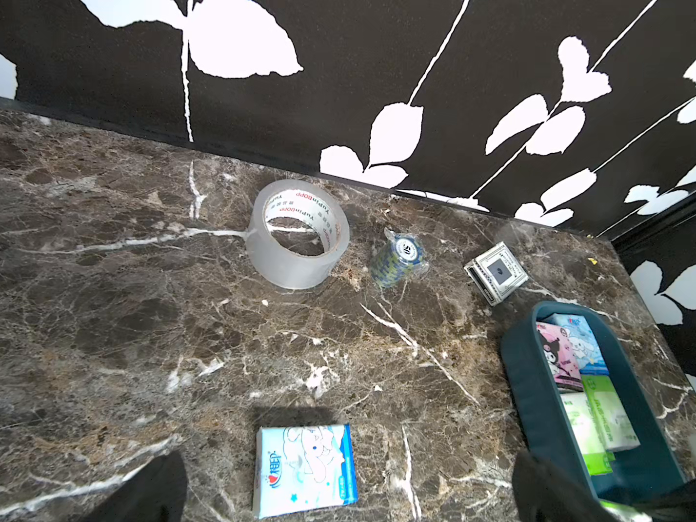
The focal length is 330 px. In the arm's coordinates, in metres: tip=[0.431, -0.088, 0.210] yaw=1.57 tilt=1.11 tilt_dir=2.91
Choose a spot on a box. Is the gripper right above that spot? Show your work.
Box: pixel (306, 476)
Spot straight below the gripper: (251, 498)
Error right in the image ≈ 0.035 m
Error up in the image ≈ 0.013 m
Image right, in the arm's axes = (cos(yaw), sin(yaw)) = (cos(1.57), sin(1.57)) = (0.001, 1.000)
Image up, in the arm's axes = (-sin(yaw), cos(yaw)) = (-1.000, 0.001)
Move = error right · image right + error up · image up = 0.035 · (0.001, 1.000) + 0.013 · (-1.000, 0.001) = (-0.013, 0.035) m
New position = tip + move = (0.431, -0.088) + (-0.013, 0.035) = (0.418, -0.053) m
Length of the move = √((-0.013)² + 0.035²) = 0.037 m
Lined up (within 0.02 m)? 0.037 ≥ 0.02, so no
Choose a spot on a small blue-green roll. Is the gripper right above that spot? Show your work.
Small blue-green roll: pixel (400, 254)
Spot straight below the gripper: (251, 498)
Error right in the image ≈ 0.115 m
Error up in the image ≈ 0.210 m
Image right, in the arm's axes = (cos(yaw), sin(yaw)) = (cos(1.57), sin(1.57)) = (0.001, 1.000)
Image up, in the arm's axes = (-sin(yaw), cos(yaw)) = (-1.000, 0.001)
Move = error right · image right + error up · image up = 0.115 · (0.001, 1.000) + 0.210 · (-1.000, 0.001) = (-0.210, 0.115) m
New position = tip + move = (0.431, -0.088) + (-0.210, 0.115) = (0.221, 0.027) m
Length of the move = √((-0.210)² + 0.115²) = 0.239 m
Lined up (within 0.02 m)? 0.239 ≥ 0.02, so no
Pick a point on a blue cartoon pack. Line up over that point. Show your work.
Blue cartoon pack: pixel (592, 367)
Spot straight below the gripper: (251, 498)
Error right in the image ≈ 0.369 m
Error up in the image ≈ 0.127 m
Image right, in the arm's axes = (cos(yaw), sin(yaw)) = (cos(1.57), sin(1.57)) = (0.001, 1.000)
Image up, in the arm's axes = (-sin(yaw), cos(yaw)) = (-1.000, 0.001)
Move = error right · image right + error up · image up = 0.369 · (0.001, 1.000) + 0.127 · (-1.000, 0.001) = (-0.127, 0.369) m
New position = tip + move = (0.431, -0.088) + (-0.127, 0.369) = (0.304, 0.281) m
Length of the move = √((-0.127)² + 0.369²) = 0.390 m
Lined up to begin with (within 0.02 m)? 0.390 ≥ 0.02, so no
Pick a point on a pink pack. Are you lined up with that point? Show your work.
Pink pack: pixel (553, 334)
Spot straight below the gripper: (251, 498)
Error right in the image ≈ 0.314 m
Error up in the image ≈ 0.156 m
Image right, in the arm's axes = (cos(yaw), sin(yaw)) = (cos(1.57), sin(1.57)) = (0.001, 1.000)
Image up, in the arm's axes = (-sin(yaw), cos(yaw)) = (-1.000, 0.001)
Move = error right · image right + error up · image up = 0.314 · (0.001, 1.000) + 0.156 · (-1.000, 0.001) = (-0.156, 0.314) m
New position = tip + move = (0.431, -0.088) + (-0.156, 0.314) = (0.275, 0.226) m
Length of the move = √((-0.156)² + 0.314²) = 0.351 m
Lined up (within 0.02 m)? 0.351 ≥ 0.02, so no
